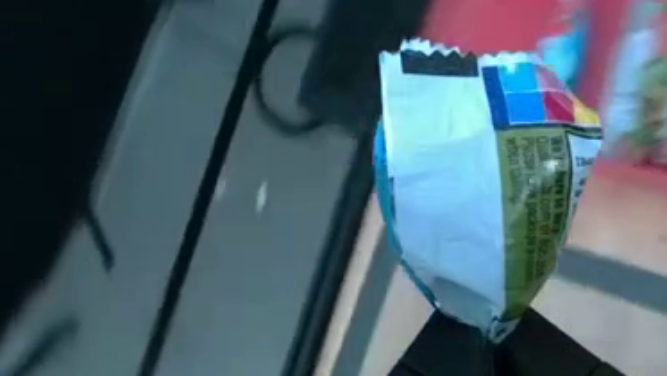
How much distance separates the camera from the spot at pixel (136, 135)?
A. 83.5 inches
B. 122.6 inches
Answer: A. 83.5 inches
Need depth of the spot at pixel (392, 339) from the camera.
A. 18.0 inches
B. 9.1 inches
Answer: A. 18.0 inches
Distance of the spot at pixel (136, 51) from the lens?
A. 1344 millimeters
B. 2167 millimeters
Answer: B. 2167 millimeters
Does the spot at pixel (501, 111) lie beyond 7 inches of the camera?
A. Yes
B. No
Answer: B. No
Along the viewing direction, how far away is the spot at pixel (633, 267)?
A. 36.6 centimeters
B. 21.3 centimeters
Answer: A. 36.6 centimeters
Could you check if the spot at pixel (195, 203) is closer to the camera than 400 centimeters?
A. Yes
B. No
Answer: A. Yes
